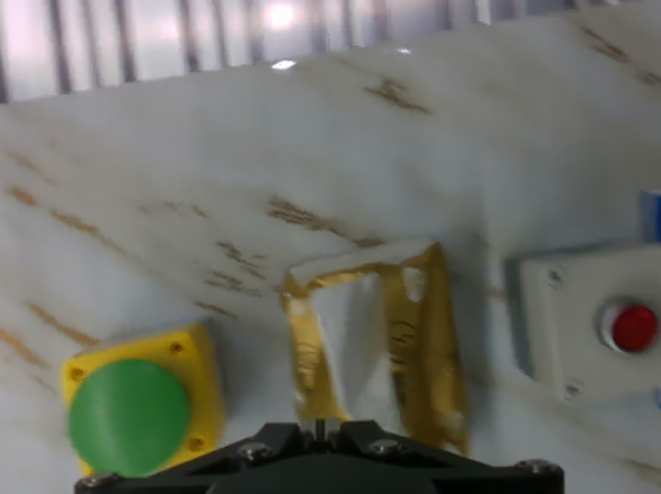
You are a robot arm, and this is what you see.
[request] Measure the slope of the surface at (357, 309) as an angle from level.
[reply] approx. 44°
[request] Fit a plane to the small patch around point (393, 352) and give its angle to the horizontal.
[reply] approx. 17°
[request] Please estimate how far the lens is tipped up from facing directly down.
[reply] approx. 1°
